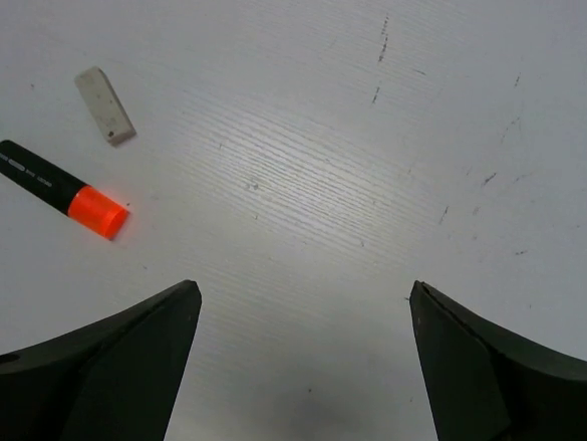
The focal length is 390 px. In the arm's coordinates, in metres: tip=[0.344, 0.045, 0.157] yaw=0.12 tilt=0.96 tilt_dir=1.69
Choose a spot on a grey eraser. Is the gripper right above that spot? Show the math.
Grey eraser: pixel (107, 113)
Spot straight below the gripper: (312, 284)
Gap right in the image ≈ -0.151 m
Gap up in the image ≈ 0.124 m
Image right, in the arm's axes = (cos(yaw), sin(yaw)) = (cos(0.12), sin(0.12)) = (0.993, 0.120)
Image up, in the arm's axes = (-sin(yaw), cos(yaw)) = (-0.120, 0.993)
Move = gap right × image right + gap up × image up = -0.151 × (0.993, 0.120) + 0.124 × (-0.120, 0.993) = (-0.165, 0.105) m
Goal = tip + move = (0.344, 0.045) + (-0.165, 0.105) = (0.179, 0.150) m
Length of the move = √((-0.165)² + 0.105²) = 0.196 m
Lined up (within 0.02 m)? 0.196 ≥ 0.02, so no
